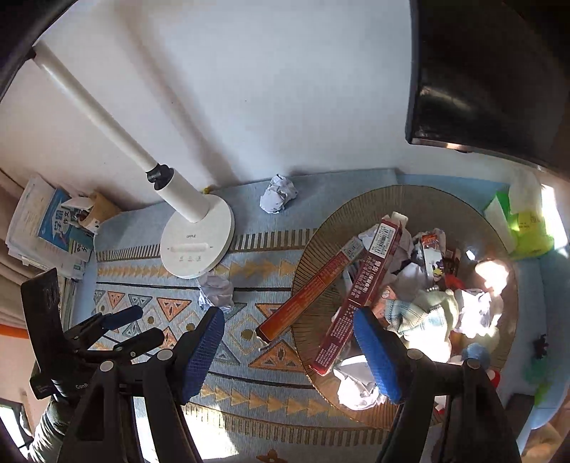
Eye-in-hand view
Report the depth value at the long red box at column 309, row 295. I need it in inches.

It's about 7.6 inches away.

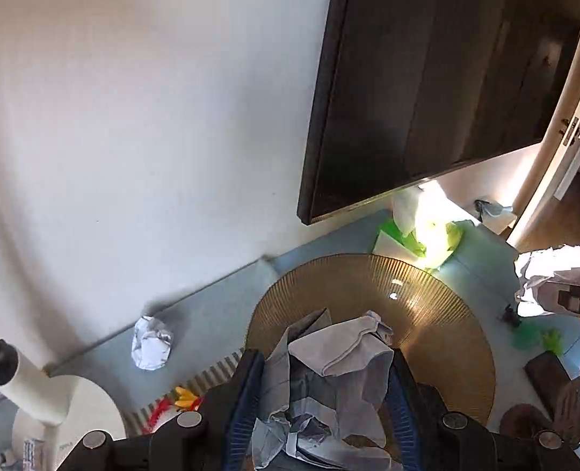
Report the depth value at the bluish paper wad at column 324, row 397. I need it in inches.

It's about 3.9 inches away.

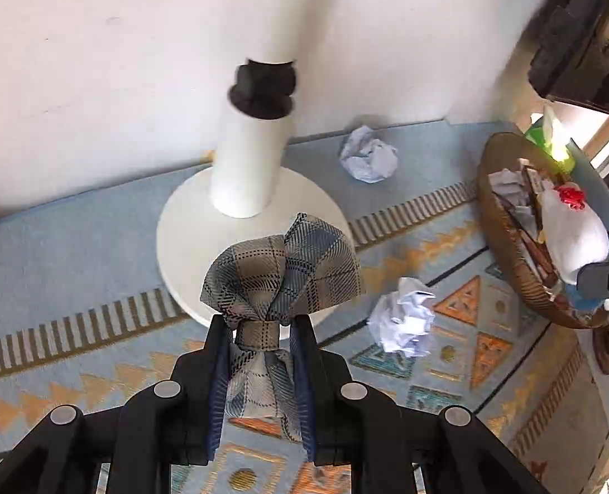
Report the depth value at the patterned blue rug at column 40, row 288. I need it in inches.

It's about 8.6 inches away.

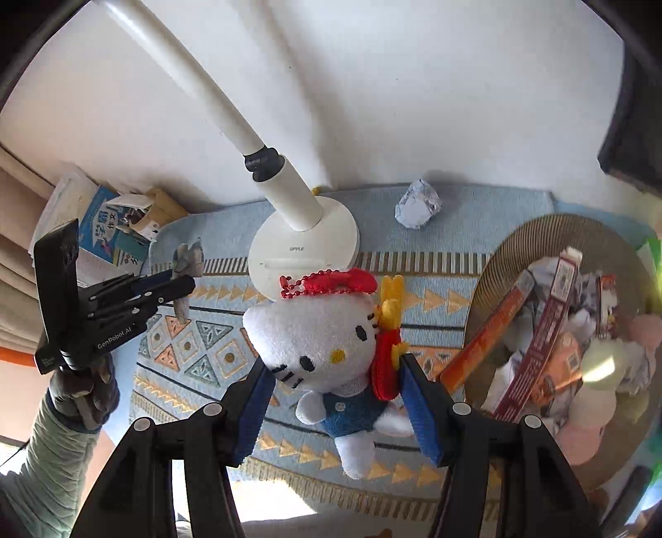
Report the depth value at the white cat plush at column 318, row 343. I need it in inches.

It's about 3.8 inches away.

